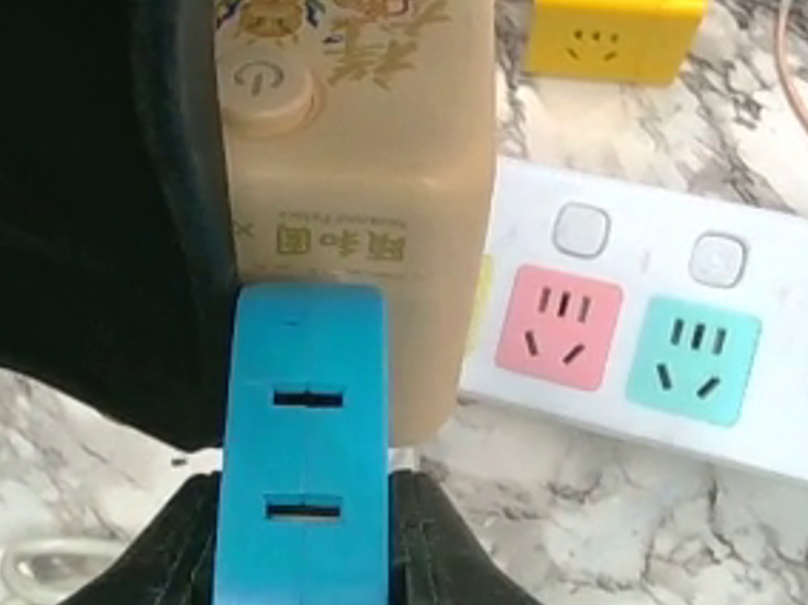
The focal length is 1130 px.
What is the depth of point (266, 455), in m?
0.11
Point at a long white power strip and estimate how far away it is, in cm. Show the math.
Location: (732, 332)
Edges: (673, 450), (723, 203)
Span in pixels = √((723 − 673)² + (450 − 203)²) = 252 px
Real span ≈ 7.6 cm
Distance from the camera = focal length × real span / span in pixels = 1130 × 7.6 / 252 = 34.1 cm
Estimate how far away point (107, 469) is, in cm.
41.9
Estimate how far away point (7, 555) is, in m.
0.41
